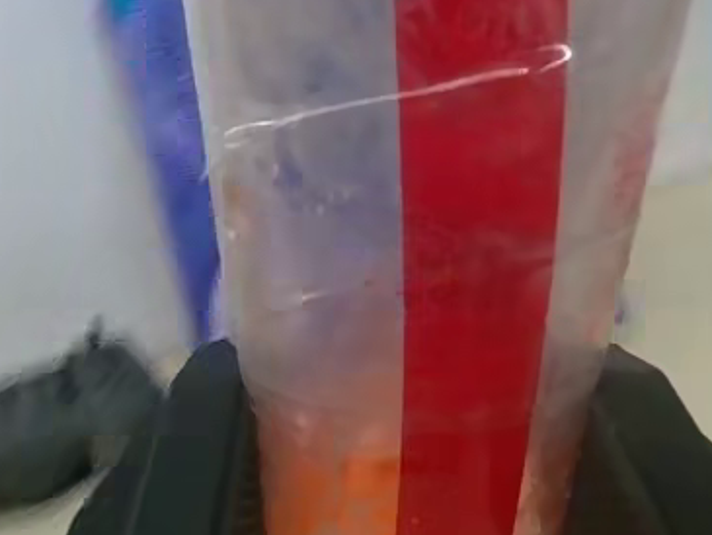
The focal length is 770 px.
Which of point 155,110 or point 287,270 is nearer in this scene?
point 287,270

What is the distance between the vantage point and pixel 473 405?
6.8cm

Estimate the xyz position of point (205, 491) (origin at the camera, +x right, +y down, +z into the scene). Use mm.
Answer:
(-12, 18, 62)

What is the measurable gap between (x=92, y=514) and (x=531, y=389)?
0.039 m

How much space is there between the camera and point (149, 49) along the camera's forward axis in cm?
40.5

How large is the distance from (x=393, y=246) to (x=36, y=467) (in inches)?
15.80

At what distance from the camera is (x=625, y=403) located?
72 millimetres

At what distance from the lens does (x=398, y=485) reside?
0.236ft

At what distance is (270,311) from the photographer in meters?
0.069

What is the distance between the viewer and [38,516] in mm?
428

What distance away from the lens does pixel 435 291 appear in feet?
0.209

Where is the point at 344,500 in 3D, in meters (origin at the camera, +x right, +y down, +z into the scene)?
(-0.001, 0.022, 0.074)

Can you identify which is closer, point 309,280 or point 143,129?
point 309,280

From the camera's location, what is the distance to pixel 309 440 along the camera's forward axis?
0.072 m

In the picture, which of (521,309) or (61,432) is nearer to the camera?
(521,309)

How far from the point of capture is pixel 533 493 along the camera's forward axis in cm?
7.5

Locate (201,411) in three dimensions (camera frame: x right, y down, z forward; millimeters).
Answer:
(-14, 13, 71)

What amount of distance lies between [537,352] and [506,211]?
0.014 metres

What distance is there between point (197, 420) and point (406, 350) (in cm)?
2.0
